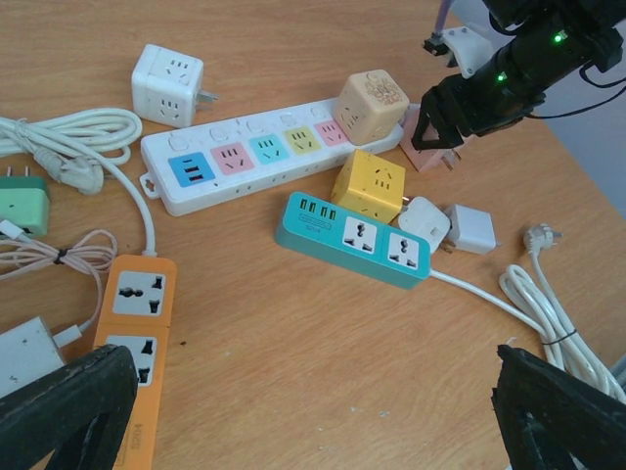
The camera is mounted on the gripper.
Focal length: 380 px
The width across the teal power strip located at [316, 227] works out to 54 millimetres.
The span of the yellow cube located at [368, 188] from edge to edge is 69 millimetres.
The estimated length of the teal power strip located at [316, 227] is 159 millimetres.
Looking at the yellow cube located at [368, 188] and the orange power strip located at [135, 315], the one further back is the yellow cube.
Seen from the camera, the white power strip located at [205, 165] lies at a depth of 363 millimetres.
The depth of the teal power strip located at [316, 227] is 369 millimetres.
